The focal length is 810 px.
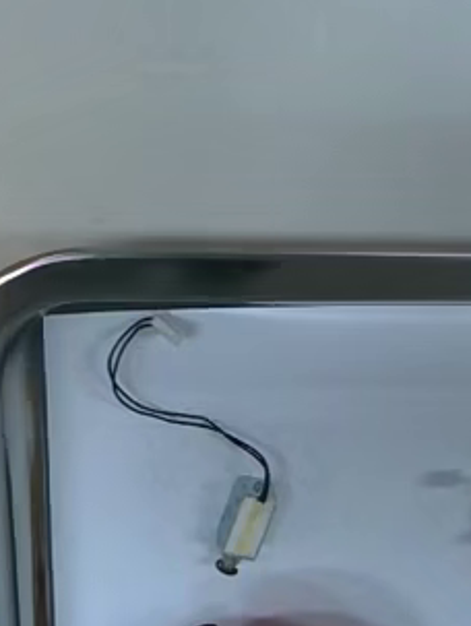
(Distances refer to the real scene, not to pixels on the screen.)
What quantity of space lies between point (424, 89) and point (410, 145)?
0.56 inches

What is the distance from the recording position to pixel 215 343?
218mm

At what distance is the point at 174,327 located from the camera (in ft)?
0.704

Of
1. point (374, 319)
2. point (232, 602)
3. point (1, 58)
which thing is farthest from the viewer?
point (232, 602)

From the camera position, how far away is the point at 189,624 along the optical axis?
0.249 meters

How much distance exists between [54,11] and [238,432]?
0.120m

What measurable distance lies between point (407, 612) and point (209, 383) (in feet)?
0.341

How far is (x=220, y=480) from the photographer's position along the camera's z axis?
233 mm

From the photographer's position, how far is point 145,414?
8.75 inches

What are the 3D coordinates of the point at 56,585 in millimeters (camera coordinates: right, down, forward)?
(-52, 79, 238)

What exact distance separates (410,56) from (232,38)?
0.147ft

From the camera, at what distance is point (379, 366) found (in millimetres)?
228

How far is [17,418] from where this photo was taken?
21.1 centimetres

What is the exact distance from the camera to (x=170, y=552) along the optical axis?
9.42 inches

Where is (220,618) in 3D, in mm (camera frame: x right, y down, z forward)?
(-5, 93, 250)

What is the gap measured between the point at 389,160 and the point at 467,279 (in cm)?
3.9

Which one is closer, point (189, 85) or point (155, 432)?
point (189, 85)

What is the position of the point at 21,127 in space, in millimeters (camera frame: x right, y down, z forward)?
(-52, -45, 195)

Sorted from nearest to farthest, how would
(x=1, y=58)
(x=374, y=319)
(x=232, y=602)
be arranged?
(x=1, y=58), (x=374, y=319), (x=232, y=602)

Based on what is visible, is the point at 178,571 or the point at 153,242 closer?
the point at 153,242

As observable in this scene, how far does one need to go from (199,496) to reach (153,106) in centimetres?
11.0

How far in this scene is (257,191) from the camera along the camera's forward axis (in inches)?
8.18

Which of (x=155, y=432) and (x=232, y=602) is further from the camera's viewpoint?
(x=232, y=602)
